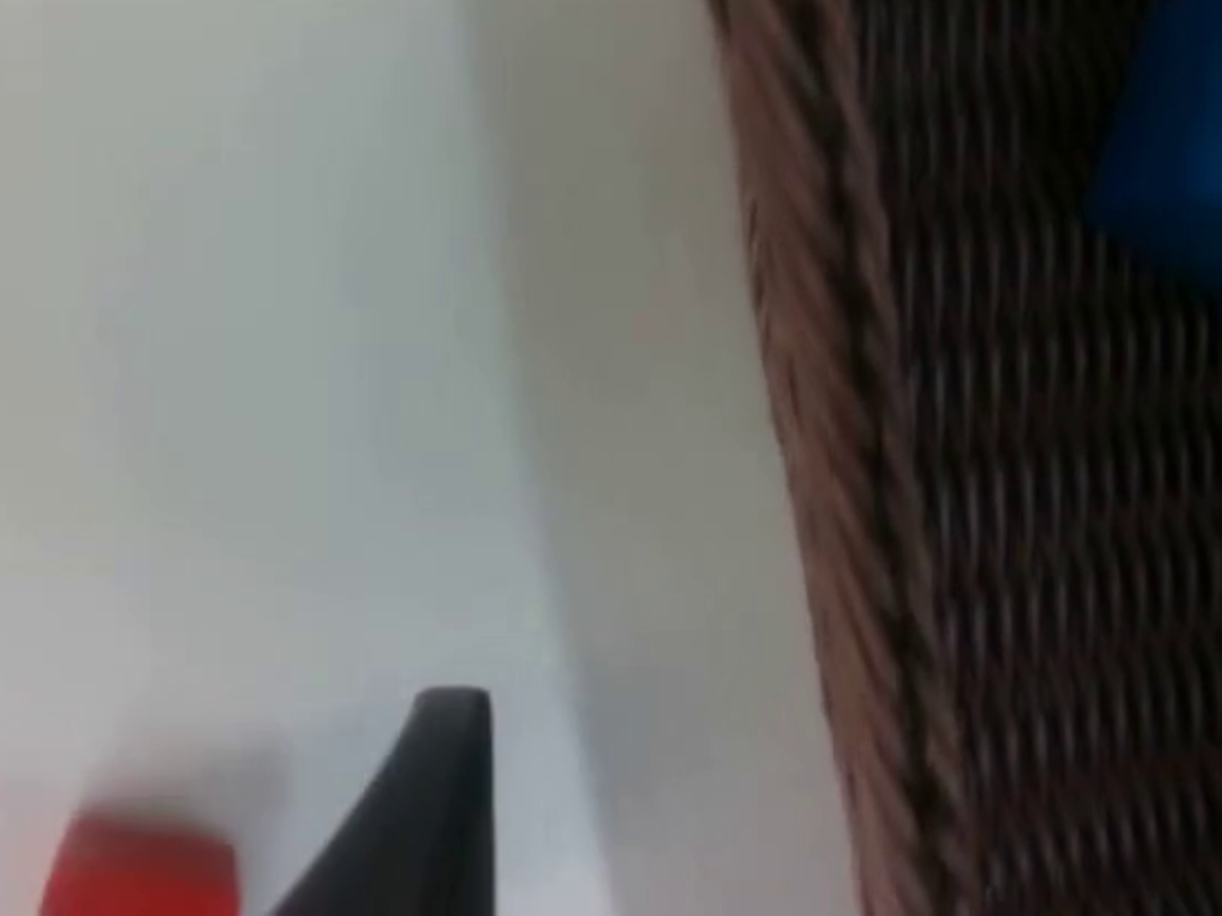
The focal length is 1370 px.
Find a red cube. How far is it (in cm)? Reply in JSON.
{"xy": [137, 872], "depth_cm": 21.4}
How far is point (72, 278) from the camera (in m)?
0.233
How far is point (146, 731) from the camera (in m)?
0.233
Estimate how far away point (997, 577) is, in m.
0.256
